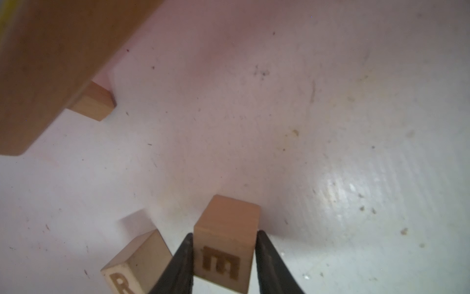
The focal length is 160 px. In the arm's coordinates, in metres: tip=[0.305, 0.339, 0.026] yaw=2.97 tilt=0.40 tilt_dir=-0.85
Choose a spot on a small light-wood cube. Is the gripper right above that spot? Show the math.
Small light-wood cube: pixel (226, 227)
Spot straight below the gripper: (229, 240)
Offset right in the picture ≈ 0.001 m
Offset up in the picture ≈ 0.015 m
Picture right, in the arm's axes = (cos(yaw), sin(yaw)) = (cos(2.97), sin(2.97)) = (-0.985, 0.171)
Picture up, in the arm's axes = (-sin(yaw), cos(yaw)) = (-0.171, -0.985)
Move = offset right × picture right + offset up × picture up = 0.001 × (-0.985, 0.171) + 0.015 × (-0.171, -0.985) = (-0.004, -0.015) m
New position = tip + move = (0.305, 0.339) + (-0.004, -0.015) = (0.301, 0.324) m
Length of the move = √((-0.004)² + (-0.015)²) = 0.016 m
Lined up (within 0.02 m)? 0.016 < 0.02, so yes
